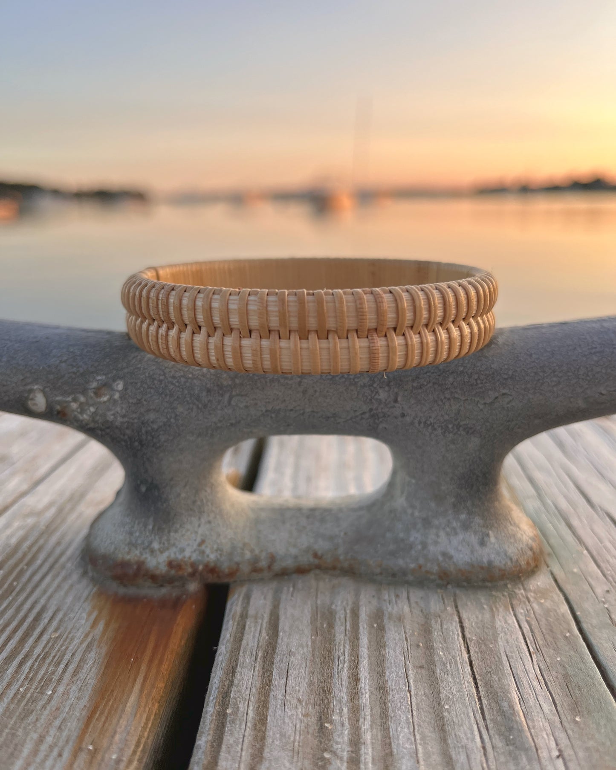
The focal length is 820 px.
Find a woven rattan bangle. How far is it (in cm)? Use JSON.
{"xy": [310, 313], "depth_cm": 15.4}
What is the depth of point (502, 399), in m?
0.19
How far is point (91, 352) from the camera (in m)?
0.20
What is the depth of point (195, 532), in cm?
20.4
